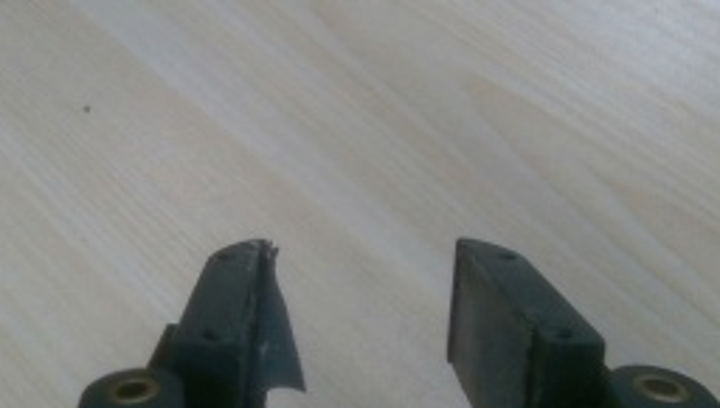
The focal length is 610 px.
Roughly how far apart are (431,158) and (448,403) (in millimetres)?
70

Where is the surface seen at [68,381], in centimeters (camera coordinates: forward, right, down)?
(14.7, -7.4, 4.5)

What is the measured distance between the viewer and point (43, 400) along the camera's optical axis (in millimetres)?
145

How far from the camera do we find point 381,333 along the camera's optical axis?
159mm

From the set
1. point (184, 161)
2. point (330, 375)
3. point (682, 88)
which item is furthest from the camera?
point (682, 88)

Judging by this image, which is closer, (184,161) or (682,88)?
(184,161)

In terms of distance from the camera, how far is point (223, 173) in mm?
177

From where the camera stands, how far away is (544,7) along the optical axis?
21.1 cm

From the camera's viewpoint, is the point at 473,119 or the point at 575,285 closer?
the point at 575,285

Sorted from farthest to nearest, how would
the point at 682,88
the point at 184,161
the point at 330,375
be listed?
the point at 682,88 > the point at 184,161 > the point at 330,375

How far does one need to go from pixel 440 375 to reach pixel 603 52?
118mm

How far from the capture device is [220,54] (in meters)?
0.196

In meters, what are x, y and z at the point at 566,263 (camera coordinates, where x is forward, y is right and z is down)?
(0.171, 0.056, 0.016)

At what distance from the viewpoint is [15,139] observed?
178mm

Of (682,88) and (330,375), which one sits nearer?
(330,375)

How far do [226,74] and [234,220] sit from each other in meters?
0.051

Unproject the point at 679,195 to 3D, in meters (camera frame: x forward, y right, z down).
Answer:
(0.182, 0.090, -0.002)

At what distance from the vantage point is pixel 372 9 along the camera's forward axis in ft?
0.679

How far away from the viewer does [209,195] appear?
17.3 cm

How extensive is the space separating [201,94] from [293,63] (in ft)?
0.101

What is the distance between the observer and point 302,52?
0.649ft

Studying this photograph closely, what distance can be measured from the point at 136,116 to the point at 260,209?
0.050 meters

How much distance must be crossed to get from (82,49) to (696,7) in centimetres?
20.0
